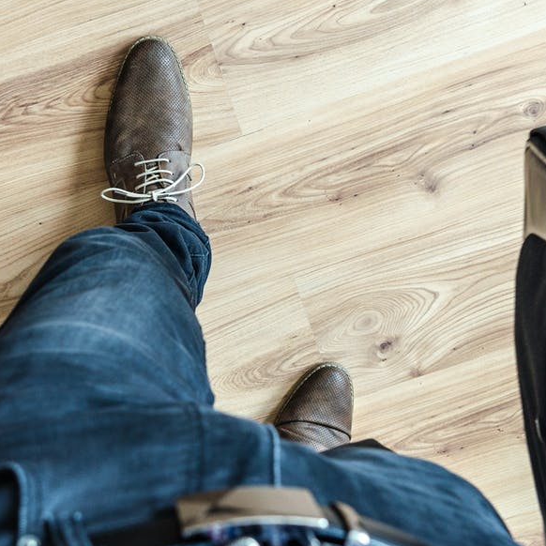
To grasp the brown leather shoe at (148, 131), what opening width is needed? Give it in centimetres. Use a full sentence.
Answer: A gripper closing on the brown leather shoe at (148, 131) needs an opening of about 9.2 centimetres.
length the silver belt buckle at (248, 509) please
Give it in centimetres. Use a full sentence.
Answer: Measured end to end, the silver belt buckle at (248, 509) is approximately 8.3 centimetres.
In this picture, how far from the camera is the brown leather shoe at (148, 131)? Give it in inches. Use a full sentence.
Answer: The brown leather shoe at (148, 131) has a depth from the camera of 42.3 inches.
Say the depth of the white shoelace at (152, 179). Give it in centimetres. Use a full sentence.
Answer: Relative to the camera, the white shoelace at (152, 179) sits at a depth of 106.8 centimetres.
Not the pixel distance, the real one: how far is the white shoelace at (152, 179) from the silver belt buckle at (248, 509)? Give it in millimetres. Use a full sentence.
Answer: The straight-line distance between the white shoelace at (152, 179) and the silver belt buckle at (248, 509) is 569 millimetres.
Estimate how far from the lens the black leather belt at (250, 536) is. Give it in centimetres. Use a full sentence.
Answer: The z-distance from the camera to the black leather belt at (250, 536) is 56.5 centimetres.
